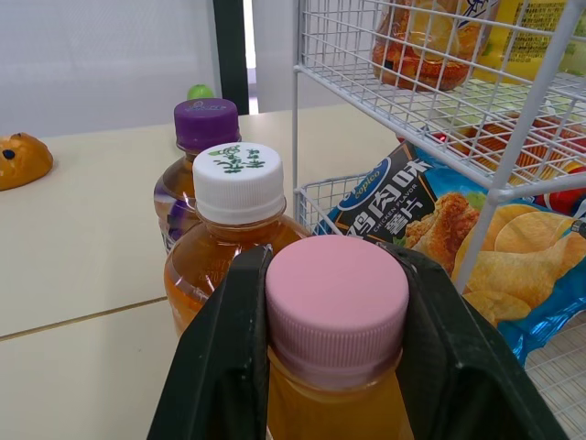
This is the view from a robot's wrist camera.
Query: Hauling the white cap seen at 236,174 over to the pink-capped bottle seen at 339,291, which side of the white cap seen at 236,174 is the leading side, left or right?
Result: right
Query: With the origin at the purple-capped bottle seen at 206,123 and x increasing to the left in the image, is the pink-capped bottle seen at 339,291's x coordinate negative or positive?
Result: negative
